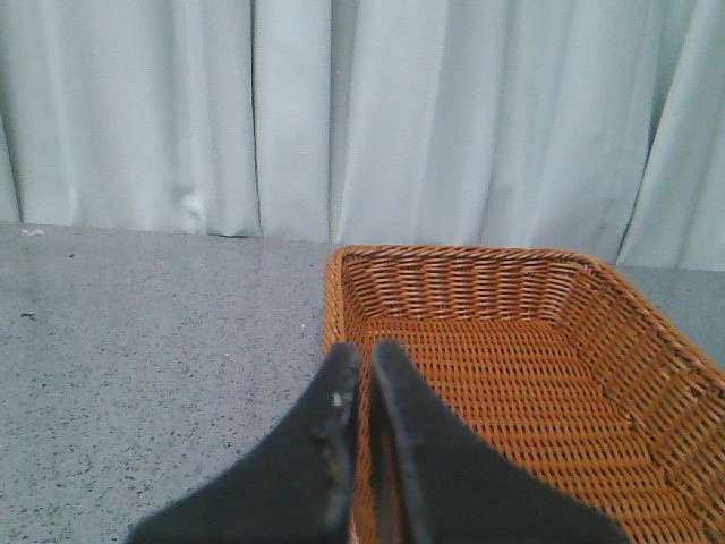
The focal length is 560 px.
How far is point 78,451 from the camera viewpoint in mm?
336

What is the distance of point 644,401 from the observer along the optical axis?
1.224 ft

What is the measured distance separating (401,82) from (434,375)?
12.67 inches

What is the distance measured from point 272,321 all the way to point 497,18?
37.6 cm

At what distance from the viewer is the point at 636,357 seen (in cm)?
39.5

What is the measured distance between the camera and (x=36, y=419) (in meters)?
0.359

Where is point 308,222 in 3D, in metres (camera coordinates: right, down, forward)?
(-0.065, -0.031, 0.659)

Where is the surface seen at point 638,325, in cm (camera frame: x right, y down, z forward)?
(19.9, 5.5, 40.7)

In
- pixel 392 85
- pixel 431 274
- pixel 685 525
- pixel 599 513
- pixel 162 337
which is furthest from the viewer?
pixel 392 85

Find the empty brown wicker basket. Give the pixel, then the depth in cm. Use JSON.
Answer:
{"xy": [634, 328], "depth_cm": 40.8}

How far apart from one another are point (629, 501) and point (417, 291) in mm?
230

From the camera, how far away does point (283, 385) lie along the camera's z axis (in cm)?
40.8

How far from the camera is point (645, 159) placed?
2.042 ft

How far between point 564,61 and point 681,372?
13.87 inches

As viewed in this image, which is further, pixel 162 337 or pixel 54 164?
pixel 54 164

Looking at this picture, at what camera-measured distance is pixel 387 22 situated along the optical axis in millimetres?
566

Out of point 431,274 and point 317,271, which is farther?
point 317,271

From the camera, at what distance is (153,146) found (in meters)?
0.623
